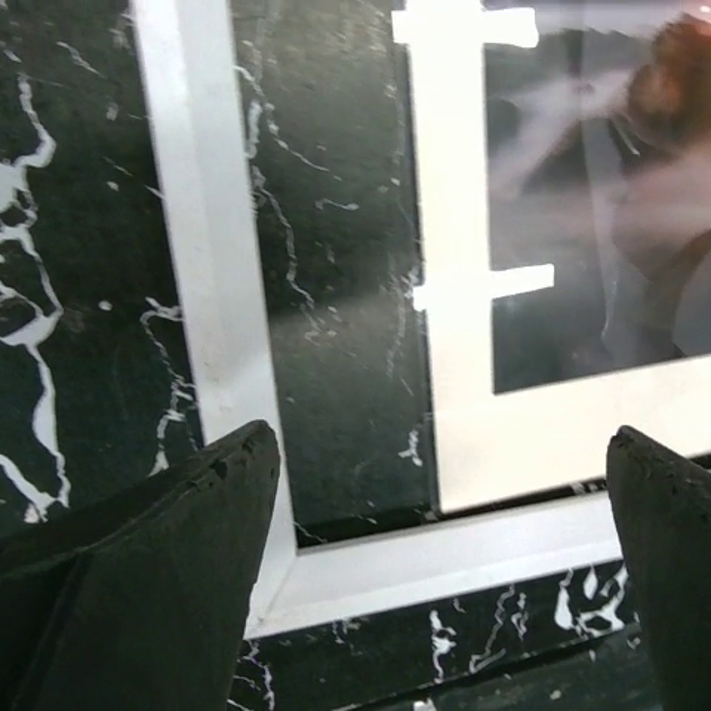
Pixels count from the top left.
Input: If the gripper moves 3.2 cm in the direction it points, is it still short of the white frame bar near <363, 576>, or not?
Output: No
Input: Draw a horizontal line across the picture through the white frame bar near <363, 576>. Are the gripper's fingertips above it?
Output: Yes
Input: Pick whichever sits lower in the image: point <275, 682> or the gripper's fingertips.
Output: Point <275, 682>
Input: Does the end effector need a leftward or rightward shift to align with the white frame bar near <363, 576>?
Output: left
